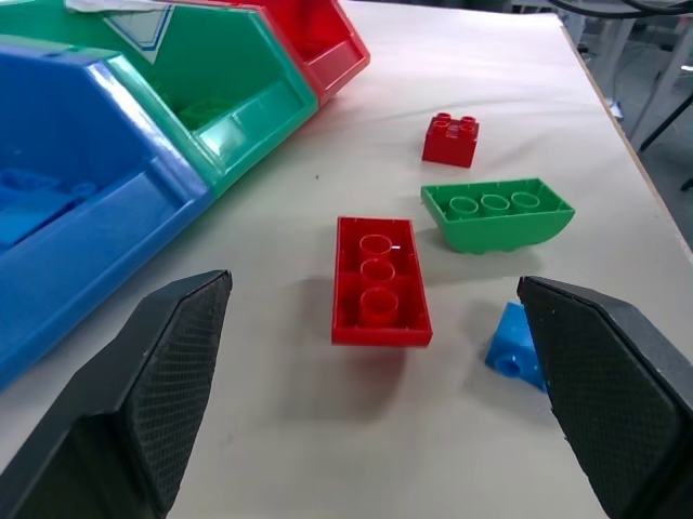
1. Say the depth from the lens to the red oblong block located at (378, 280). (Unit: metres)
I'd say 0.16 m.
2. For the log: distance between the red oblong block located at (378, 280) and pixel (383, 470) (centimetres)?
Somewhere around 7 cm.
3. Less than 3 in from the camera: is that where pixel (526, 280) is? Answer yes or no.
no
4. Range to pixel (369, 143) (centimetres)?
It's about 29 cm away.
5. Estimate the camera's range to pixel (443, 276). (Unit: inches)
Close to 7 in.
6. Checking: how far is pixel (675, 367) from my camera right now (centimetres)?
About 6 cm.
